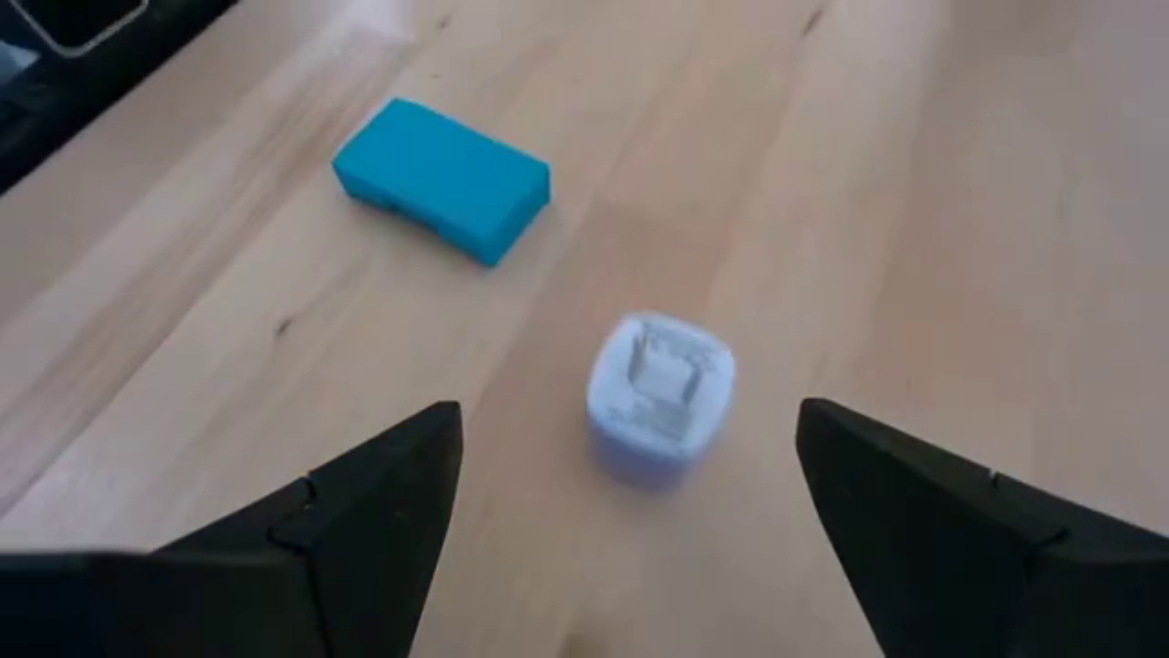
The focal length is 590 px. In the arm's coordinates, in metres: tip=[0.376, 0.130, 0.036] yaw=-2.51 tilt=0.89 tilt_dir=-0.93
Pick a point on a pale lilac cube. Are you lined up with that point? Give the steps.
Pale lilac cube: pixel (663, 397)
Spot straight below the gripper: (633, 455)
Gap right in the image ~ 0.007 m
Gap up in the image ~ 0.012 m
Image right, in the arm's axes = (cos(yaw), sin(yaw)) = (cos(-2.51), sin(-2.51)) = (-0.807, -0.590)
Image up, in the arm's axes = (-sin(yaw), cos(yaw)) = (0.590, -0.807)
Move = gap right * image right + gap up * image up = 0.007 * (-0.807, -0.590) + 0.012 * (0.590, -0.807) = (0.001, -0.014) m
Goal = tip + move = (0.376, 0.130) + (0.001, -0.014) = (0.377, 0.116) m
Length of the move = sqrt(0.001**2 + (-0.014)**2) = 0.014 m
Lined up (within 0.02 m)? 0.014 < 0.02, so yes
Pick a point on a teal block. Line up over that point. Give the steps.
Teal block: pixel (442, 178)
Spot straight below the gripper: (633, 455)
Gap right in the image ~ -0.054 m
Gap up in the image ~ 0.093 m
Image right, in the arm's axes = (cos(yaw), sin(yaw)) = (cos(-2.51), sin(-2.51)) = (-0.807, -0.590)
Image up, in the arm's axes = (-sin(yaw), cos(yaw)) = (0.590, -0.807)
Move = gap right * image right + gap up * image up = -0.054 * (-0.807, -0.590) + 0.093 * (0.590, -0.807) = (0.098, -0.043) m
Goal = tip + move = (0.376, 0.130) + (0.098, -0.043) = (0.474, 0.087) m
Length of the move = sqrt(0.098**2 + (-0.043)**2) = 0.107 m
Lined up before moving (within 0.02 m)? 0.107 >= 0.02, so no
